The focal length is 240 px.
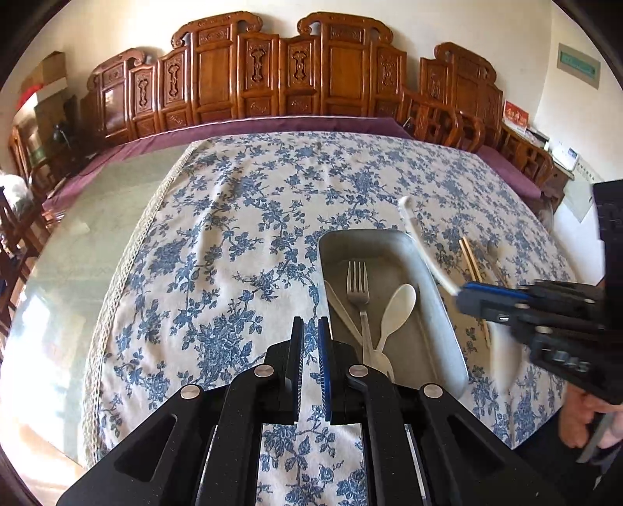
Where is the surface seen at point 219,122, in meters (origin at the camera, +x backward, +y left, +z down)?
(-1.056, 0.495, -0.770)

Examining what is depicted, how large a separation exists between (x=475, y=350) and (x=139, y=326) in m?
0.425

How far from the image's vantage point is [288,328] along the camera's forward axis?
0.256 m

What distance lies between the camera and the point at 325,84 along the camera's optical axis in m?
1.008

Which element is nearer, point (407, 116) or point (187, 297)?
point (187, 297)

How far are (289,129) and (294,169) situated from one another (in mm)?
622

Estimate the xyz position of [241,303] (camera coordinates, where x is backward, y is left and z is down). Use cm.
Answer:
(-26.9, 8.1, 4.5)

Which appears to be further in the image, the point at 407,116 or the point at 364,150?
the point at 407,116

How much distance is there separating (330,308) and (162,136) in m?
1.330

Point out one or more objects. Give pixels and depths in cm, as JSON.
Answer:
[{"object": "flowered cloth", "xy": [241, 218], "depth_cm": 36.8}, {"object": "fork", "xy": [360, 288], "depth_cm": 28.3}, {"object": "metal tray", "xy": [444, 311], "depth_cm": 21.4}, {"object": "white spoon", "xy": [395, 310], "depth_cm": 25.7}]

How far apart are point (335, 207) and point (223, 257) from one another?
0.199 metres

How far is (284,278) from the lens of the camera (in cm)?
29.7

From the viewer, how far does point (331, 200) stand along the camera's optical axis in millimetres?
405

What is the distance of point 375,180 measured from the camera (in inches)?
18.12

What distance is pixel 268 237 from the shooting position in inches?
13.48

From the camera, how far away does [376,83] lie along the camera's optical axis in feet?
3.303

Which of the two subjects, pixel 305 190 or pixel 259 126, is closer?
pixel 305 190

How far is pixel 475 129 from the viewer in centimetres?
70.0
